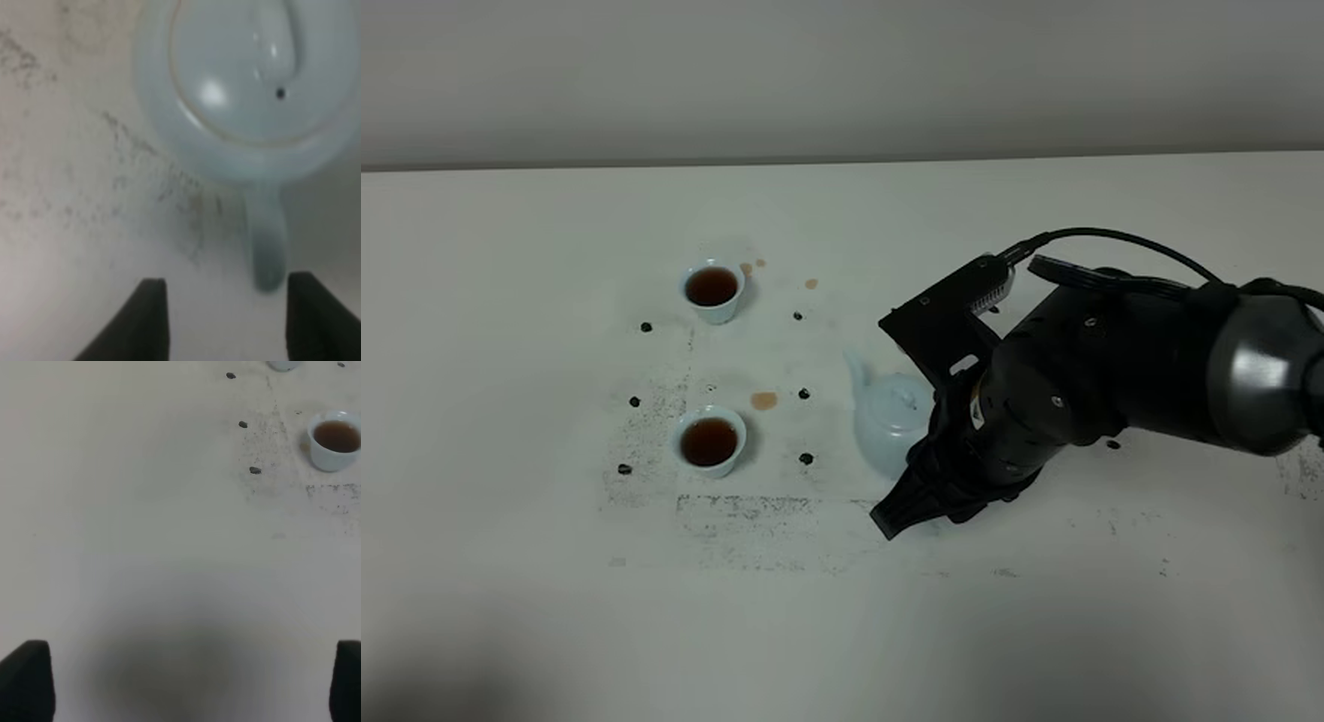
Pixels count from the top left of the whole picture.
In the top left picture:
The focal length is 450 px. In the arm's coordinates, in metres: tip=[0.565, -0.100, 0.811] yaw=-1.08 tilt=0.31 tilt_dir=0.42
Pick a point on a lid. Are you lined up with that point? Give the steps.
Lid: pixel (261, 67)
Spot straight below the gripper: (211, 243)
Error right in the picture ~ 0.020 m
Error up in the picture ~ 0.072 m
Picture right, in the arm's axes = (cos(yaw), sin(yaw)) = (cos(-1.08), sin(-1.08)) = (0.471, -0.882)
Picture up, in the arm's axes = (-sin(yaw), cos(yaw)) = (0.882, 0.471)
Move = error right * picture right + error up * picture up = 0.020 * (0.471, -0.882) + 0.072 * (0.882, 0.471) = (0.073, 0.016) m
Goal = tip + move = (0.565, -0.100) + (0.073, 0.016) = (0.638, -0.084) m
Distance to move = sqrt(0.073**2 + 0.016**2) = 0.075 m
Lined up (within 0.02 m)? 0.075 >= 0.02, so no
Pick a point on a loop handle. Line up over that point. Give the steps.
Loop handle: pixel (266, 252)
Spot straight below the gripper: (211, 243)
Error right in the picture ~ 0.023 m
Error up in the picture ~ -0.003 m
Picture right, in the arm's axes = (cos(yaw), sin(yaw)) = (cos(-1.08), sin(-1.08)) = (0.471, -0.882)
Picture up, in the arm's axes = (-sin(yaw), cos(yaw)) = (0.882, 0.471)
Move = error right * picture right + error up * picture up = 0.023 * (0.471, -0.882) + (-0.003) * (0.882, 0.471) = (0.008, -0.022) m
Goal = tip + move = (0.565, -0.100) + (0.008, -0.022) = (0.573, -0.122) m
Distance to move = sqrt(0.008**2 + (-0.022)**2) = 0.023 m
Lined up before moving (within 0.02 m)? 0.023 >= 0.02, so no
